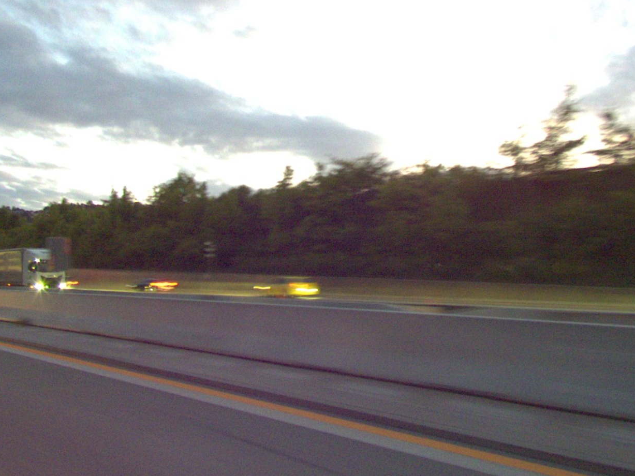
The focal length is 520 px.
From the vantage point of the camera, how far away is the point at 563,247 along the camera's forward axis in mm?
33010

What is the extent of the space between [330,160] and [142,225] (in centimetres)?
3760

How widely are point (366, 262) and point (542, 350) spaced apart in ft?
120

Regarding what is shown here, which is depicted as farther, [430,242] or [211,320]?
[430,242]

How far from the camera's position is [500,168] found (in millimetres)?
43223

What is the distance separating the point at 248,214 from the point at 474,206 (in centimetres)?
2934

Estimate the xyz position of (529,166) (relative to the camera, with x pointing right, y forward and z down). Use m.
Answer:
(18.14, 46.10, -5.91)

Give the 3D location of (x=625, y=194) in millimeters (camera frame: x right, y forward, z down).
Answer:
(18715, 32848, -2563)

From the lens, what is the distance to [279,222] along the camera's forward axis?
52.1 m

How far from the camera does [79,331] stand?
10733 millimetres

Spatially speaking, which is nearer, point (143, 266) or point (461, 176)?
point (461, 176)

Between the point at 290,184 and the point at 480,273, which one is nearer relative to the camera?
the point at 480,273

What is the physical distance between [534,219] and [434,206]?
8.34 meters

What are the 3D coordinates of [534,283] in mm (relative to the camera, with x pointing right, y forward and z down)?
(13351, 32680, 2741)

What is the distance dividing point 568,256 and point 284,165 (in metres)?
34.7

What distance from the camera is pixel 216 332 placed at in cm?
830

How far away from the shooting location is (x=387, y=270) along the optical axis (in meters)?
39.9

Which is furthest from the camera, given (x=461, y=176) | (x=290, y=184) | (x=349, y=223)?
(x=290, y=184)

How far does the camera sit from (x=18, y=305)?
13119 mm

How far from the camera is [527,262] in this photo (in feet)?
108

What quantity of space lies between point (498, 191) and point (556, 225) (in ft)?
39.8

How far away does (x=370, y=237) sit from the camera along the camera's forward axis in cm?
4373

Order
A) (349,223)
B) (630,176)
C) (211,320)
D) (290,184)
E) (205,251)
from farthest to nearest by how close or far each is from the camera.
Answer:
(290,184), (205,251), (349,223), (630,176), (211,320)
